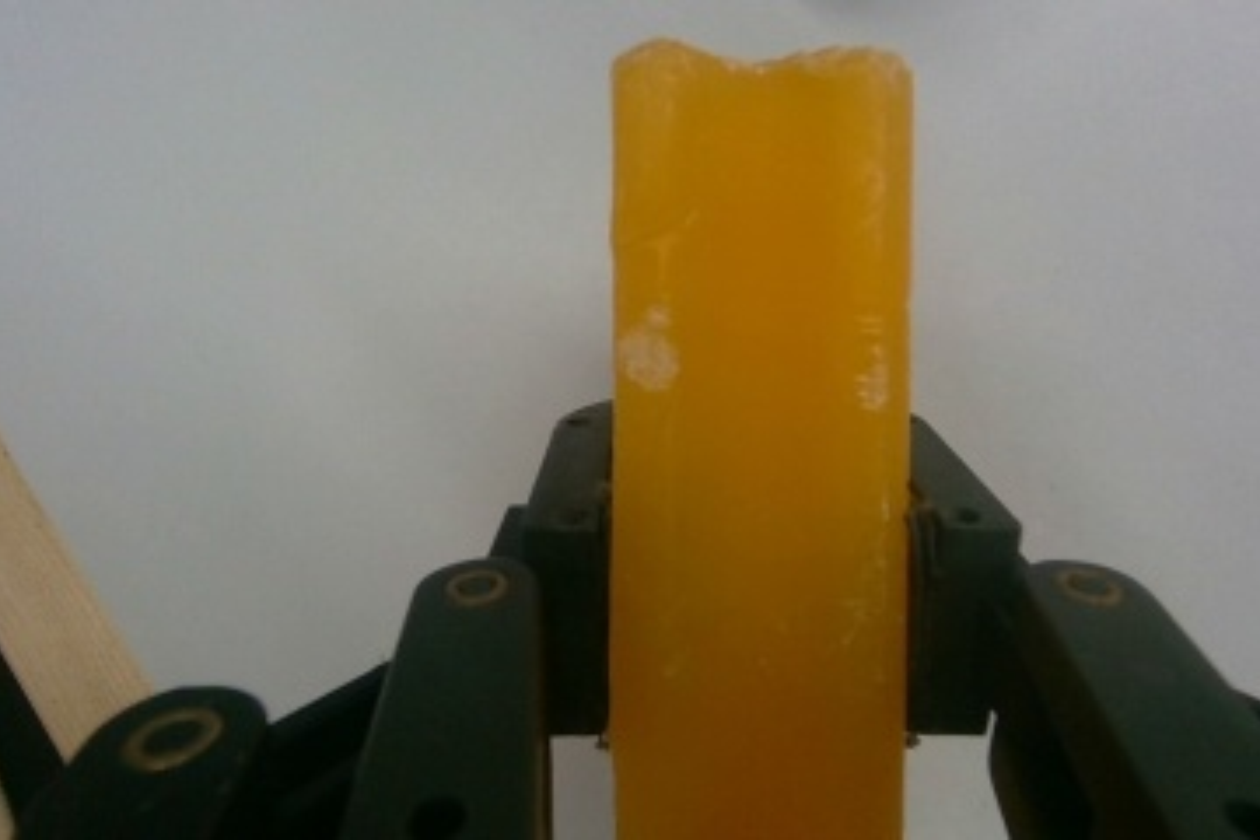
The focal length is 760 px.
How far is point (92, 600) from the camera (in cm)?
17.1
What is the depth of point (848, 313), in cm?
7.7
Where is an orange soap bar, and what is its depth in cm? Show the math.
Position in the image: (761, 148)
Opposite edges: (615, 440), (909, 442)
Apparent size = √((909 − 615)² + (442 − 440)²) = 294 px
True size ≈ 3.1 cm
Distance = focal length × true size ÷ apparent size = 760 × 3.1 ÷ 294 = 8.0 cm
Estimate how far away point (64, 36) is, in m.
0.209
